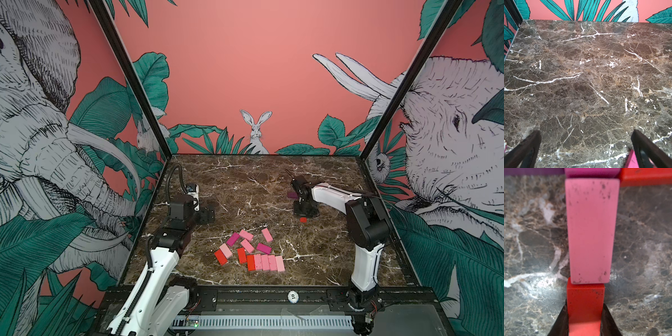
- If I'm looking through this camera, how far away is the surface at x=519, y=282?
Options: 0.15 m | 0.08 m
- 0.08 m
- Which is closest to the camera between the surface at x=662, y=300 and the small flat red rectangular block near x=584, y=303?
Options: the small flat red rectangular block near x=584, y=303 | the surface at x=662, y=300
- the small flat red rectangular block near x=584, y=303
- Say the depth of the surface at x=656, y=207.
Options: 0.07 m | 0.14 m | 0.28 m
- 0.07 m
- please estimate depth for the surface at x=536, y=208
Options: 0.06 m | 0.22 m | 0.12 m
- 0.06 m
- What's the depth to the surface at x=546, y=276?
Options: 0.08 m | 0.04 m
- 0.08 m
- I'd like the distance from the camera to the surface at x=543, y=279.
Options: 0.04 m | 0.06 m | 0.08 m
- 0.08 m
